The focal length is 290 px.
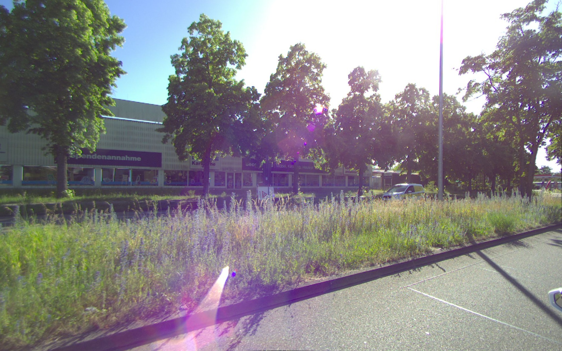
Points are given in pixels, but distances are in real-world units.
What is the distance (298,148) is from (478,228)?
23.8 m

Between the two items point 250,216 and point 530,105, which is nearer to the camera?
point 250,216

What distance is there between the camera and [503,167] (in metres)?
57.9

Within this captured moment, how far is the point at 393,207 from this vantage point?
26.9 ft

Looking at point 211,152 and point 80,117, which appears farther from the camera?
point 211,152

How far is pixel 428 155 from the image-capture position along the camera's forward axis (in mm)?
41385

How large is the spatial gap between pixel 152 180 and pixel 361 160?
22.9 metres

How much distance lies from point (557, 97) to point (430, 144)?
2796 centimetres

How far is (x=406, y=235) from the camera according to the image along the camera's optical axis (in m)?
5.71

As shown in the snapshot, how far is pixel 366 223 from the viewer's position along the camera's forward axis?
694 cm

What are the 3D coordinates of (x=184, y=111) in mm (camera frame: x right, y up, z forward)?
(-8365, 5380, 24480)

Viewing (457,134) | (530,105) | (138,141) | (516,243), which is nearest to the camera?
(516,243)

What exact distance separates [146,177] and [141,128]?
16.2ft

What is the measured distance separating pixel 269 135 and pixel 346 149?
10240 mm

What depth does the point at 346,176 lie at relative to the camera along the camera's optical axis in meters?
47.3

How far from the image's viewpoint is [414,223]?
23.6 ft

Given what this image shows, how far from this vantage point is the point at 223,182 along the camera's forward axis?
34.9 m

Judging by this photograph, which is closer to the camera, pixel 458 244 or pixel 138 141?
pixel 458 244

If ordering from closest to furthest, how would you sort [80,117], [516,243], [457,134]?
[516,243] → [80,117] → [457,134]

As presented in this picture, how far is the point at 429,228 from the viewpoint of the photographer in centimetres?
697

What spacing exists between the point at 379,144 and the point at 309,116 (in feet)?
31.8

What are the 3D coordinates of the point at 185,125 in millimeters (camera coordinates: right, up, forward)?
(-7370, 3814, 21701)

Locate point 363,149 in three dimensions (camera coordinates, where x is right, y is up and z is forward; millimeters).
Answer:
(8892, 2987, 31842)
